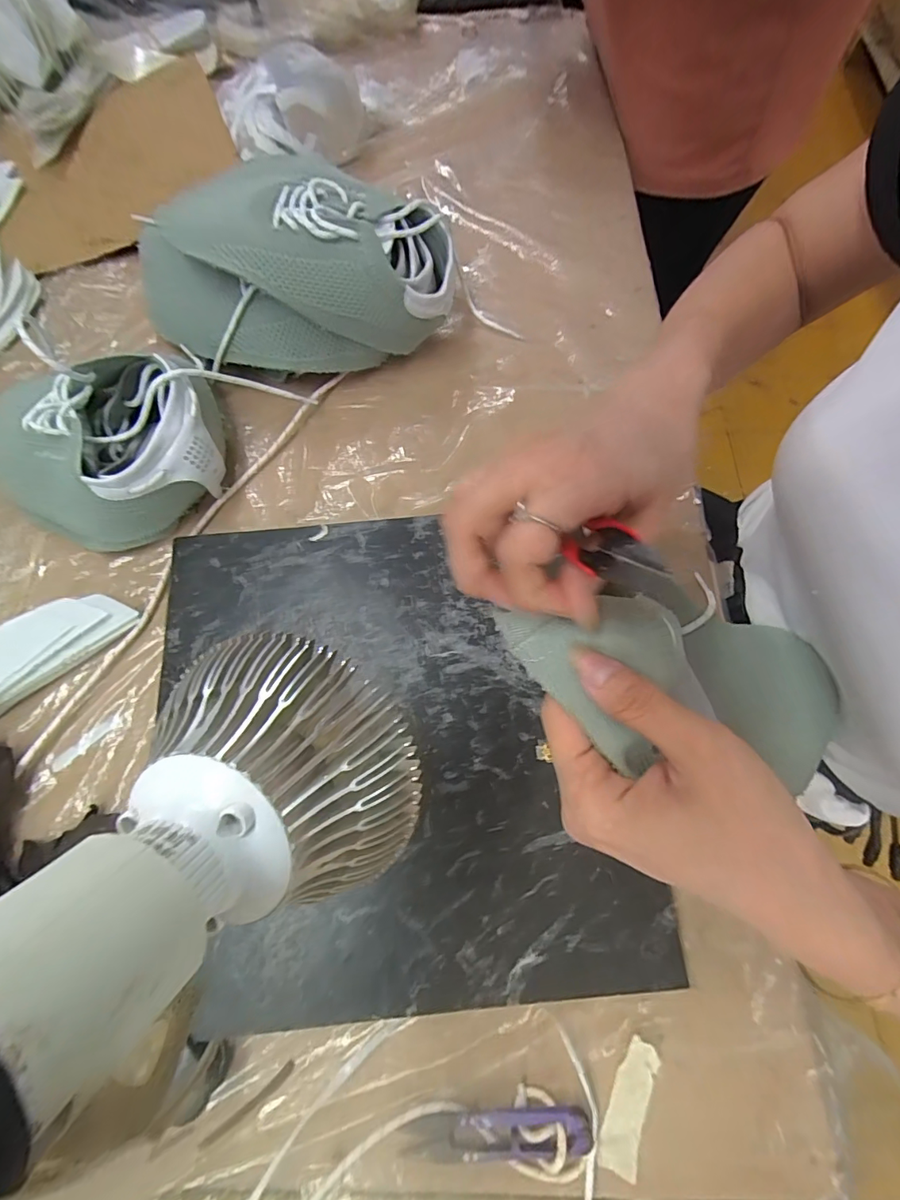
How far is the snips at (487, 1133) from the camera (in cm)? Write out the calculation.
Endpoints: (407, 1145), (593, 1133)
Physical size ≈ 9.8 cm
Size in pixels = sqrt((593 - 407)^2 + (1145 - 1133)^2) = 186 px
Focal length ≈ 480 px
Depth = focal length * physical size / size in pixels = 480 * 9.8 / 186 = 25.3 cm
